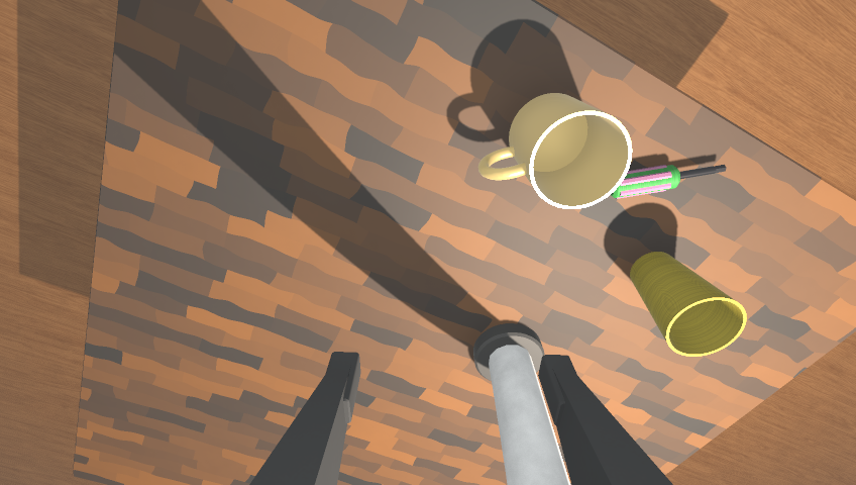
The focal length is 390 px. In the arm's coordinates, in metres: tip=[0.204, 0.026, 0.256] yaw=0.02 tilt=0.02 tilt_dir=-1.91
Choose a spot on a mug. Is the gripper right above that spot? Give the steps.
Mug: at (566, 153)
Where the gripper would land: (437, 148)
Gap right in the picture ≈ 0.129 m
Gap up in the picture ≈ -0.001 m
Picture right, in the arm's axes = (cos(yaw), sin(yaw)) = (cos(0.02), sin(0.02)) = (1.000, 0.020)
Picture up, in the arm's axes = (-sin(yaw), cos(yaw)) = (-0.020, 1.000)
Move = gap right × picture right + gap up × picture up = 0.129 × (1.000, 0.020) + (-0.001) × (-0.020, 1.000) = (0.129, 0.002) m
Goal = tip + move = (0.204, 0.026) + (0.129, 0.002) = (0.333, 0.028) m
Distance to move = √(0.129² + 0.002²) = 0.129 m
Lined up (within 0.02 m)? 0.129 ≥ 0.02, so no
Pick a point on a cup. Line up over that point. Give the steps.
Cup: at (680, 293)
Where the gripper would land: (437, 148)
Gap right in the picture ≈ 0.235 m
Gap up in the picture ≈ -0.112 m
Picture right, in the arm's axes = (cos(yaw), sin(yaw)) = (cos(0.02), sin(0.02)) = (1.000, 0.020)
Picture up, in the arm's axes = (-sin(yaw), cos(yaw)) = (-0.020, 1.000)
Move = gap right × picture right + gap up × picture up = 0.235 × (1.000, 0.020) + (-0.112) × (-0.020, 1.000) = (0.237, -0.107) m
Goal = tip + move = (0.204, 0.026) + (0.237, -0.107) = (0.441, -0.081) m
Distance to move = √(0.237² + (-0.107)²) = 0.260 m
Lined up before the move (within 0.02 m)? 0.260 ≥ 0.02, so no
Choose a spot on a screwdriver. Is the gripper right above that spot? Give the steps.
Screwdriver: at (658, 179)
Where the gripper would land: (437, 148)
Gap right in the picture ≈ 0.216 m
Gap up in the picture ≈ -0.019 m
Picture right, in the arm's axes = (cos(yaw), sin(yaw)) = (cos(0.02), sin(0.02)) = (1.000, 0.020)
Picture up, in the arm's axes = (-sin(yaw), cos(yaw)) = (-0.020, 1.000)
Move = gap right × picture right + gap up × picture up = 0.216 × (1.000, 0.020) + (-0.019) × (-0.020, 1.000) = (0.216, -0.015) m
Goal = tip + move = (0.204, 0.026) + (0.216, -0.015) = (0.420, 0.011) m
Distance to move = √(0.216² + (-0.015)²) = 0.217 m
Lined up (within 0.02 m)? 0.217 ≥ 0.02, so no
